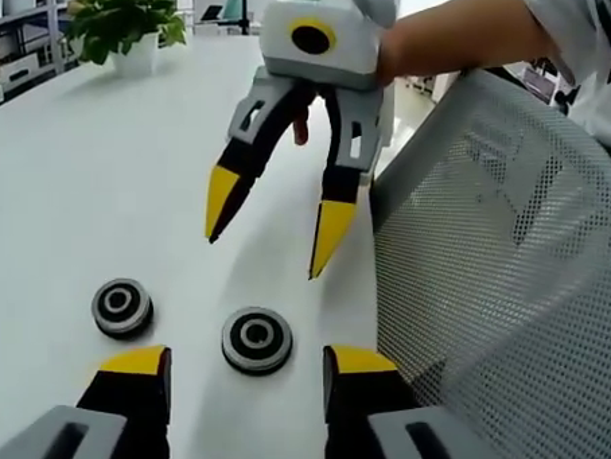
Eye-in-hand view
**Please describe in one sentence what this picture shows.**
Above a white table holding two round, dark objects with concentric rings, the yellow-tipped jaws of one gripper are visible at the bottom edge while a second gripper with yellow tips reaches in from above, with a grey mesh surface to the right and a potted plant in the background.

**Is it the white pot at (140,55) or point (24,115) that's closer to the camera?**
Checking the white pot at (140,55) against point (24,115), the one with less depth is point (24,115).

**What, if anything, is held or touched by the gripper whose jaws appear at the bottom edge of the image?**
Nothing; its jaws are open and empty.

